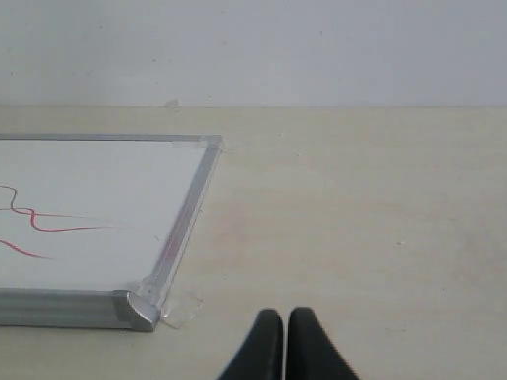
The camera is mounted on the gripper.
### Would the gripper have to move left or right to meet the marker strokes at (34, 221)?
left

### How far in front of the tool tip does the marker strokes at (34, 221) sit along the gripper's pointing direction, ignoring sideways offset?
30.3 cm

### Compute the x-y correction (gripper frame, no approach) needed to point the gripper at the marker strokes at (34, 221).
22.2 cm left / 8.4 cm down

